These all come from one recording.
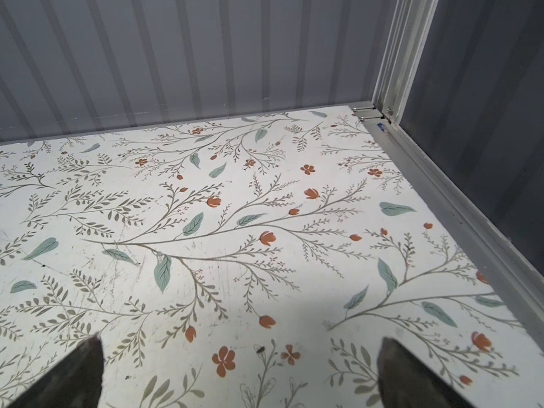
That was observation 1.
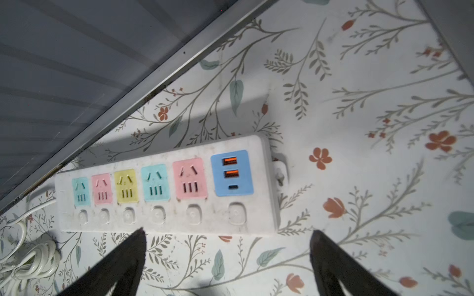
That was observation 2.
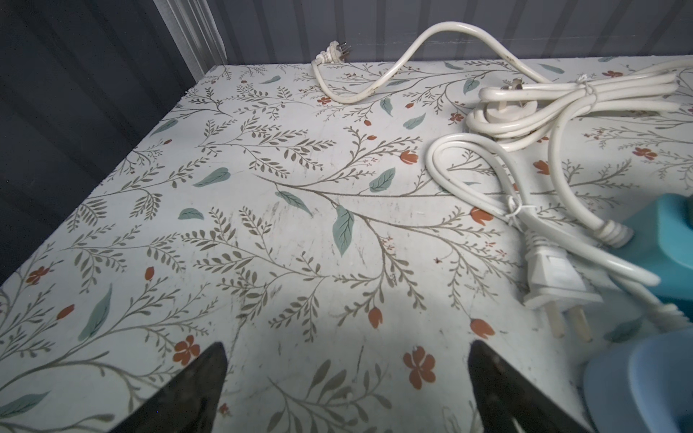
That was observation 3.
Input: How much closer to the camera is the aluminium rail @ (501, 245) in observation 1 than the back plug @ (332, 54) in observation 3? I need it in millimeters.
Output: 61
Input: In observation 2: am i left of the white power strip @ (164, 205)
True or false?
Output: false
